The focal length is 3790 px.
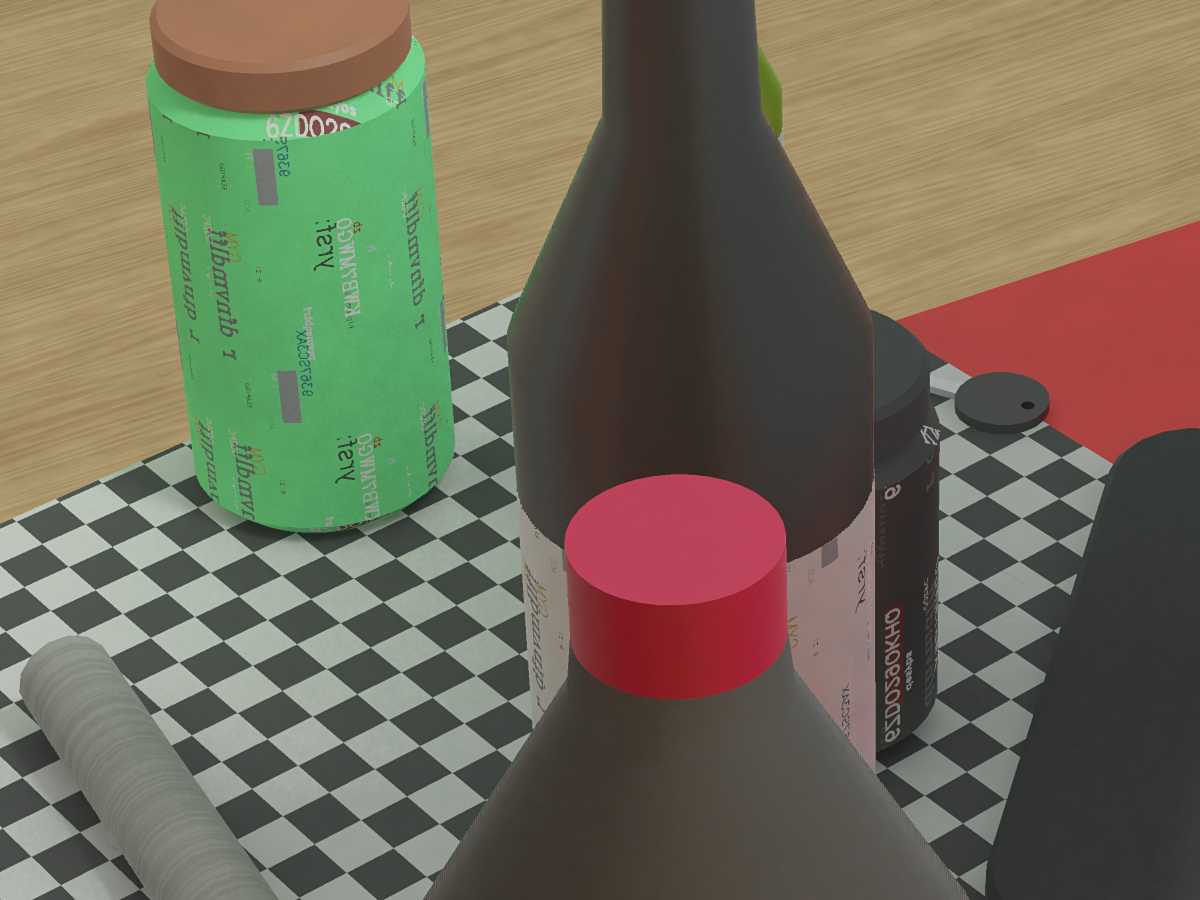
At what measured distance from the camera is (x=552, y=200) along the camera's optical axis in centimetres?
284.7

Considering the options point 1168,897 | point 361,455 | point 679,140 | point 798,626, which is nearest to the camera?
point 679,140

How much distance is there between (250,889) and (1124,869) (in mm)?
208

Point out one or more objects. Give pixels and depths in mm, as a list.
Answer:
- key (996, 401): 1082 mm

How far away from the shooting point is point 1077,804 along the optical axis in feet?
3.04

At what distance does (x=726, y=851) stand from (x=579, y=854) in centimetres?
2.1

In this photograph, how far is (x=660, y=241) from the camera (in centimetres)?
74.6

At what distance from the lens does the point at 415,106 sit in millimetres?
993

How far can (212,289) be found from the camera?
1005 mm

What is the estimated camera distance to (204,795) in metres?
0.93

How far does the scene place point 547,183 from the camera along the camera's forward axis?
2.87m

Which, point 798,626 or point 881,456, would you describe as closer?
point 798,626

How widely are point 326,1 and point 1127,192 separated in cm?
189.1

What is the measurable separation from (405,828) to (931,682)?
0.452ft

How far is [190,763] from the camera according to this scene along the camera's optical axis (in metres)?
0.97

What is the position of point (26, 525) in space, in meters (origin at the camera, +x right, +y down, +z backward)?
(-0.160, 0.021, -1.058)

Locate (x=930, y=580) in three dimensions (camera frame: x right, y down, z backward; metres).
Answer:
(0.082, 0.032, -0.939)

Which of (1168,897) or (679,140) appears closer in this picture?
(679,140)
